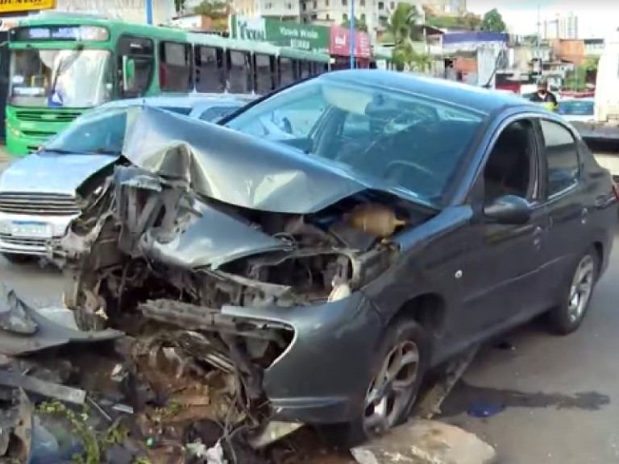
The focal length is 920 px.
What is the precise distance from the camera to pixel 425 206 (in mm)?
5059

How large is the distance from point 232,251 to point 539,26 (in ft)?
248

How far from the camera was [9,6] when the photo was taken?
30.0 m

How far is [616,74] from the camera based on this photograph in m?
16.1

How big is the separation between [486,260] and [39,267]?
19.0 feet

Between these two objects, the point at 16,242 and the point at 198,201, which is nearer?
the point at 198,201

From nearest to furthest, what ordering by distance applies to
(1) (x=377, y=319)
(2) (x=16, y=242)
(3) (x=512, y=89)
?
(1) (x=377, y=319)
(2) (x=16, y=242)
(3) (x=512, y=89)

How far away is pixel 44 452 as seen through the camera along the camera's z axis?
3861 millimetres

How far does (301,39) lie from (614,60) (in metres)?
32.7

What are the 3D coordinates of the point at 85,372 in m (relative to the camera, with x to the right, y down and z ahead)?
(-1.17, 0.73, 4.79)

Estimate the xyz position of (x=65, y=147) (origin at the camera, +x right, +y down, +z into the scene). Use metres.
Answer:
(-2.68, -0.93, 10.10)

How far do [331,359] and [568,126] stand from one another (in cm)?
360

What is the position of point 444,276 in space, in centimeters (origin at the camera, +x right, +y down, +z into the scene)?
(75, 25, 509)

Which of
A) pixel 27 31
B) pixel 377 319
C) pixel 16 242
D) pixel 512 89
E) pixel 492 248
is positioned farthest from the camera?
pixel 512 89

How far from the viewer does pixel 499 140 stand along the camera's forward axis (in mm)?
5832

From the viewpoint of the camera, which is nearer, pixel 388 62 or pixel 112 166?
pixel 112 166

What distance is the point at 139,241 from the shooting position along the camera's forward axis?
489 cm

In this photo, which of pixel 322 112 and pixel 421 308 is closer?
pixel 421 308

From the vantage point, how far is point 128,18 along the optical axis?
1789 inches

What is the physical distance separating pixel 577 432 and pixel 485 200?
58.2 inches

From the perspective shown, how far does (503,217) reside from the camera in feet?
17.8

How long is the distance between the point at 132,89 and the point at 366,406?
13.4 metres

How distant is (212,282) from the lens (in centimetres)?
466
